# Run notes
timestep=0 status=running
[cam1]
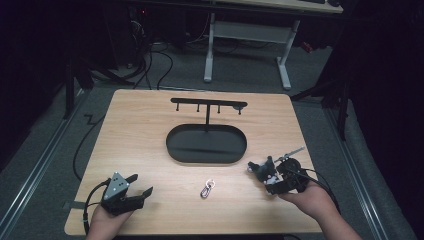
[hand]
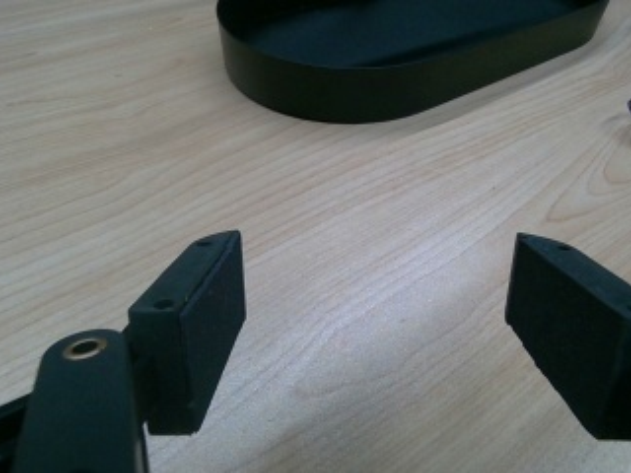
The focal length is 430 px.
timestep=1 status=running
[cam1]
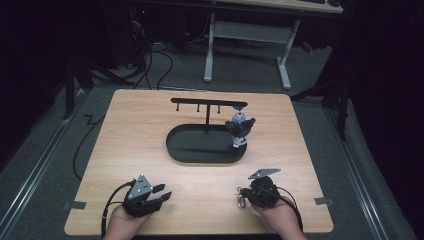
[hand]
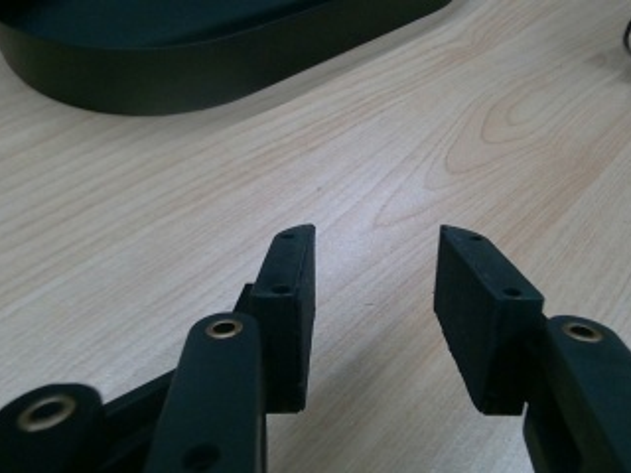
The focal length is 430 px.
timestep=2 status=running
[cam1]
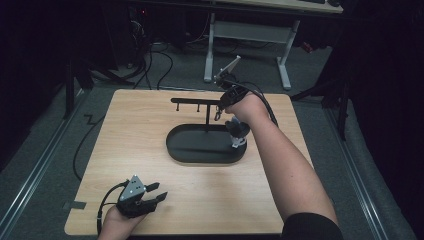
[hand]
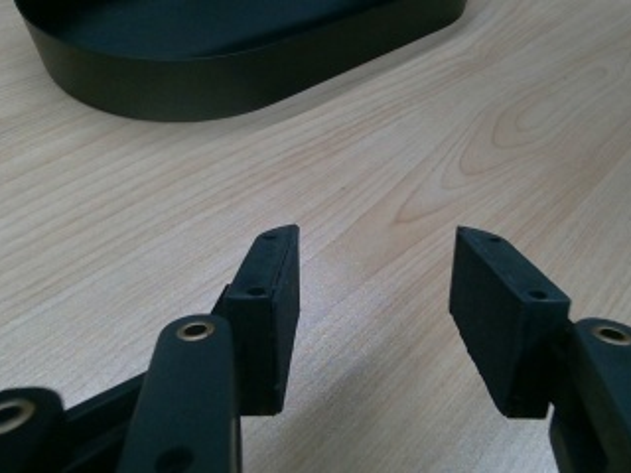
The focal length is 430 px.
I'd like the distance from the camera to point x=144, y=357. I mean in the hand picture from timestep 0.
Roughly 2.7 inches.

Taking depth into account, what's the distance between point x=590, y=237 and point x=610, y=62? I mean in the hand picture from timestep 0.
The distance is about 6.9 inches.

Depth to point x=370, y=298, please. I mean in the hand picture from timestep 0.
Close to 6.1 inches.

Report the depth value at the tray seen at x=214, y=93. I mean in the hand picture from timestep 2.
I'd say 7.7 inches.

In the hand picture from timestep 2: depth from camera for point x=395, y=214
6.8 inches or so.

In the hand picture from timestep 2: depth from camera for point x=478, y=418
Maybe 4.9 inches.

